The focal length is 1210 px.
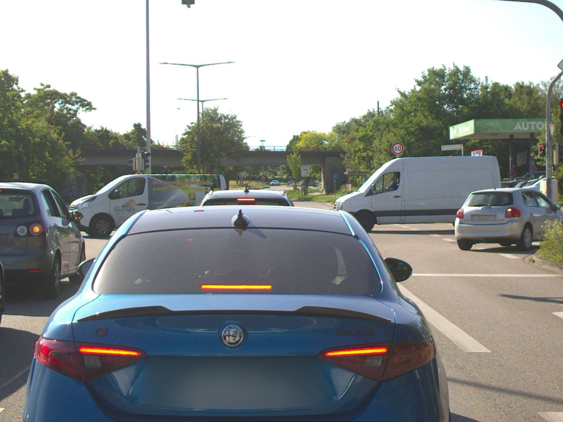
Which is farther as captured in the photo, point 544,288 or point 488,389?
point 544,288

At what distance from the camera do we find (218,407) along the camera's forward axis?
4.63 m

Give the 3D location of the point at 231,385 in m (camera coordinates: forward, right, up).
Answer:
(4.66, -0.19, -0.67)

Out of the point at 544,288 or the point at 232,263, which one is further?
the point at 544,288

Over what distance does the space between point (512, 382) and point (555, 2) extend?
16.4 meters

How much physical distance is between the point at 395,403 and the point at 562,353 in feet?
23.3

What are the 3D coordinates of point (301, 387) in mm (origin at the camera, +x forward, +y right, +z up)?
(4594, 75, -668)

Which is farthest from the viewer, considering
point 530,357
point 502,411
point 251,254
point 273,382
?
point 530,357

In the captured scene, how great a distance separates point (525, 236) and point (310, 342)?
2410cm

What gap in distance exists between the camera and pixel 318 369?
4.62 meters

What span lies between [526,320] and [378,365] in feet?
32.8

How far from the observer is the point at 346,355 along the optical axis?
460cm

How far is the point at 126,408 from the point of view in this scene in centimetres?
460

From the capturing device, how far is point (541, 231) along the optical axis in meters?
28.8

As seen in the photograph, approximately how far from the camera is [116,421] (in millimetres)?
4631

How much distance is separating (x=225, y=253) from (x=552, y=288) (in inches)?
565

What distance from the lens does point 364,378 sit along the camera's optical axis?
4.68 metres

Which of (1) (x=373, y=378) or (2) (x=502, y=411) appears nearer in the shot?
(1) (x=373, y=378)

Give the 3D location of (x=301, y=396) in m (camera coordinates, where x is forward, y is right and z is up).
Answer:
(4.60, 0.08, -0.70)

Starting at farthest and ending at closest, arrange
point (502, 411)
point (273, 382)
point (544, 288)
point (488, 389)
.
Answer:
point (544, 288) → point (488, 389) → point (502, 411) → point (273, 382)

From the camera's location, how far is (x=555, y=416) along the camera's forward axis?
8.20m

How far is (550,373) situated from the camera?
1010 cm

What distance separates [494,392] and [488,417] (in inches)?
39.7
